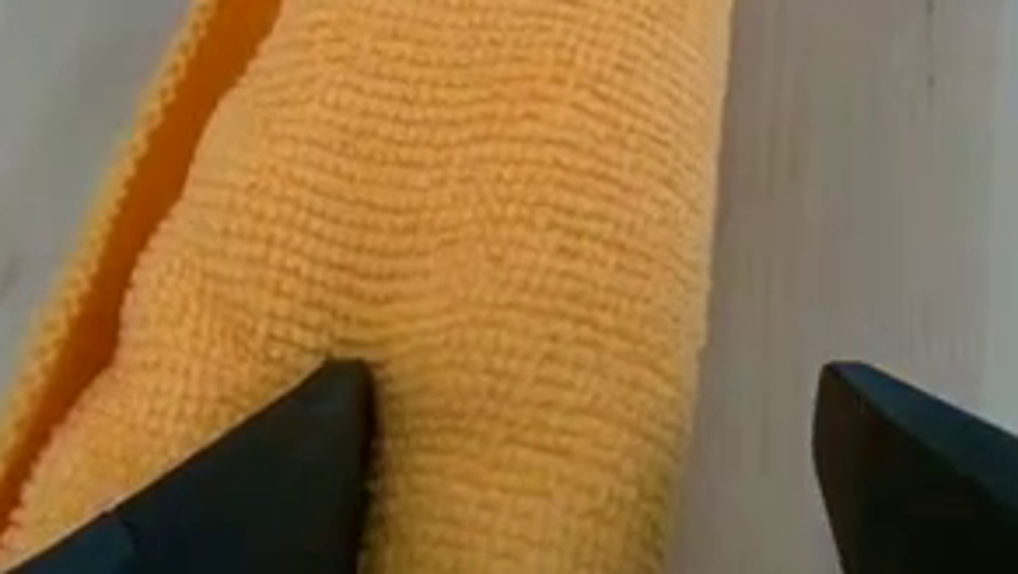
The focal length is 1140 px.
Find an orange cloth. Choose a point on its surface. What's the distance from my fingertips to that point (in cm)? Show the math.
Where the fingertips would meet: at (584, 419), depth: about 11.0 cm
Orange cloth: at (411, 194), depth: about 10.9 cm
Forward = object depth - fingertip depth = 10.9 - 11.0 = -0.1 cm
Right of the fingertips: about -1.7 cm
Down from the fingertips: about -2.2 cm
Total distance = sqrt(forward^2 + right^2 + down^2) = sqrt((-0.1)^2 + (-1.7)^2 + (-2.2)^2) = 2.8 cm
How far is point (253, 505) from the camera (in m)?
0.08
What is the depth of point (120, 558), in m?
0.07
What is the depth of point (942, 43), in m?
0.13
